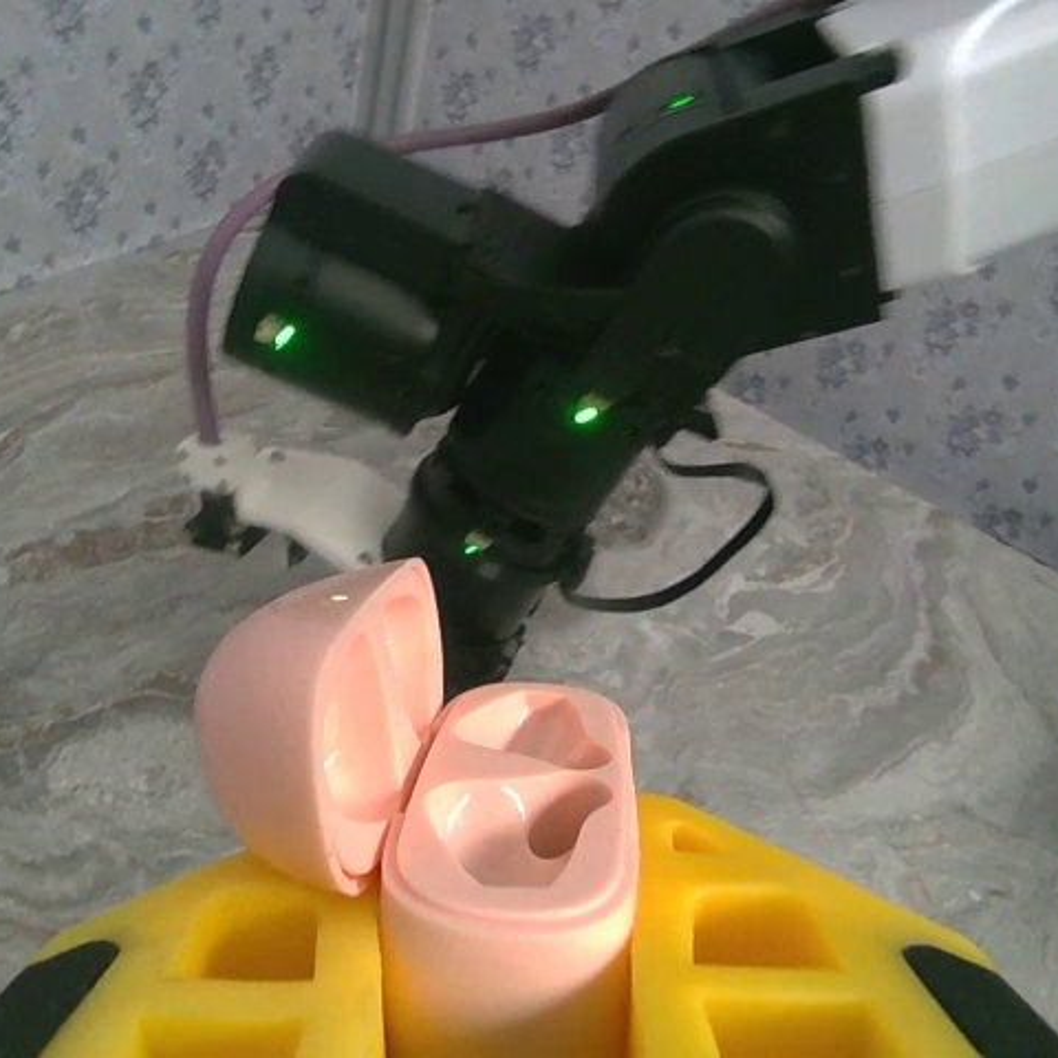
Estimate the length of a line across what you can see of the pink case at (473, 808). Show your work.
Physical size ≈ 3.5 cm
Opposite edges: (221, 808), (635, 808)
Size in pixels = 635 - 221 = 414 px
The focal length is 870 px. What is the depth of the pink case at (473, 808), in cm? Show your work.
Depth = focal length * physical size / size in pixels = 870 * 3.5 / 414 = 7.4 cm
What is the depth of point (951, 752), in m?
0.468
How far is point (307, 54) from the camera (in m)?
0.720
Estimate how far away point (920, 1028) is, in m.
0.053
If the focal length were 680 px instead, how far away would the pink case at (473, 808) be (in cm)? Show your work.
Depth = focal length * physical size / size in pixels = 680 * 3.5 / 414 = 5.7 cm
